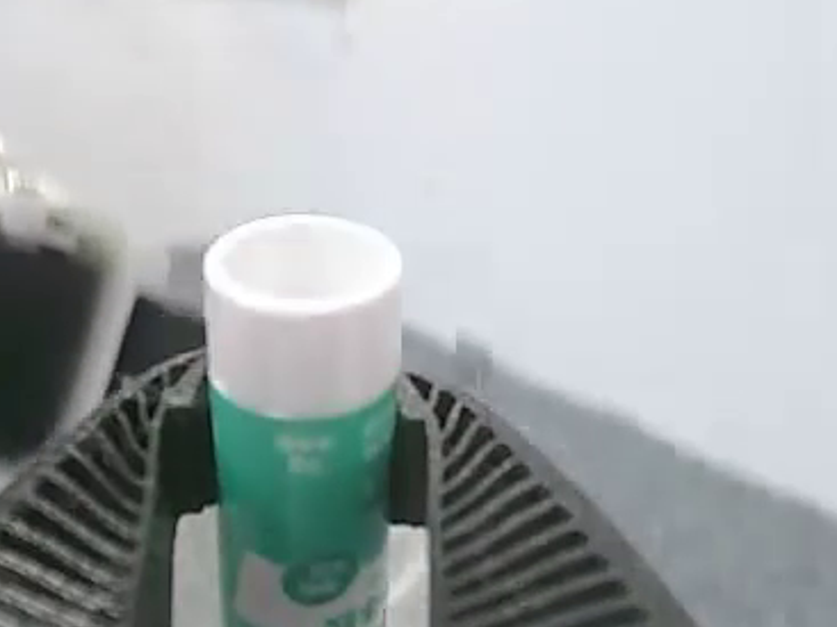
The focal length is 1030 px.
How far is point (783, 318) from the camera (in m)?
0.459
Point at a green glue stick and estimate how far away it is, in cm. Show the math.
Position in the image: (299, 420)
Opposite edges: (215, 466), (391, 466)
Span in the image = 391 - 215 = 176 px
Real span ≈ 1.9 cm
Distance from the camera = focal length * real span / span in the image = 1030 * 1.9 / 176 = 11.1 cm
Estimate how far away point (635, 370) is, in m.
0.507
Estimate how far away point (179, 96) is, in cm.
85.0
